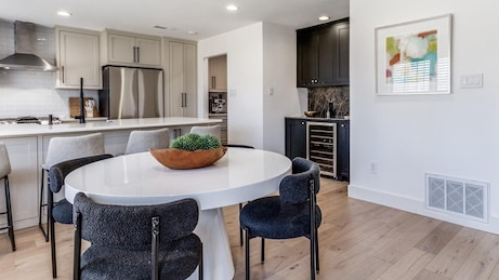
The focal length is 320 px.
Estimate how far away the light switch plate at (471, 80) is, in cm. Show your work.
Opposite edges: (460, 81), (483, 80)
Actual size: about 19.5 cm
Size in pixels = sqrt((483 - 460)^2 + (81 - 80)^2) = 23 px
Depth = focal length * actual size / size in pixels = 320 * 19.5 / 23 = 271.3 cm
